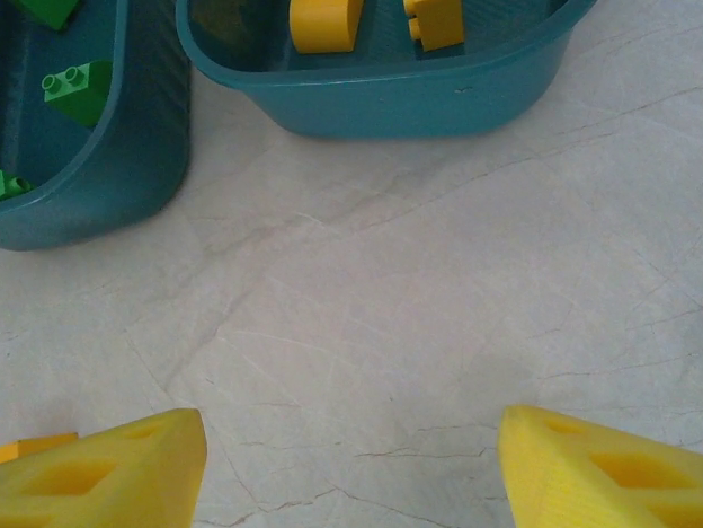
Input: Would you say the dark teal plastic tub near (416, 98) is behind pixel (245, 403), depth-wise, from the camera's view? Answer yes or no.
Output: no
Input: Find the distance between pixel (590, 229) and the camera. [inches]
Output: About 7.0 inches from the camera.
Input: How much distance separates the camera from pixel (687, 304)? [inches]
Output: Approximately 6.3 inches.
Input: Compute the depth of pixel (446, 402) in camera coordinates. [inches]
Output: Somewhere near 6.9 inches.
